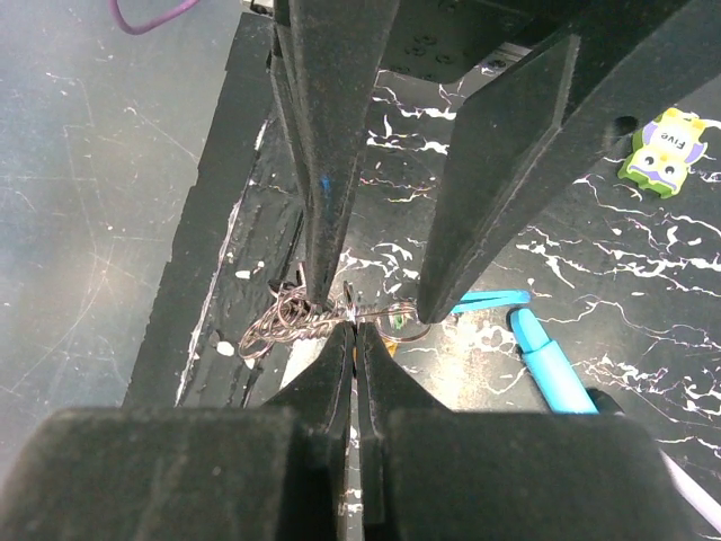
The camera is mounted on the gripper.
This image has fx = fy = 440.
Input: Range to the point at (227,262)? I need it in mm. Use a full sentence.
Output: The point at (227,262) has a depth from the camera of 442 mm.
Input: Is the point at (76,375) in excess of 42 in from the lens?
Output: No.
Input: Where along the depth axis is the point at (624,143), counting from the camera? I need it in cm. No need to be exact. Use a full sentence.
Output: In this image, the depth of the point at (624,143) is roughly 41 cm.
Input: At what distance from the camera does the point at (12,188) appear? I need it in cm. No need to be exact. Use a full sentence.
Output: Looking through the camera, the point at (12,188) is about 47 cm away.
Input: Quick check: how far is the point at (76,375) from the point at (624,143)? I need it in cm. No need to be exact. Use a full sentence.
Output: The Euclidean distance from the point at (76,375) to the point at (624,143) measures 59 cm.
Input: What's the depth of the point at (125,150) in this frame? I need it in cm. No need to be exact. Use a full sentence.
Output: The point at (125,150) lies at roughly 46 cm from the camera.
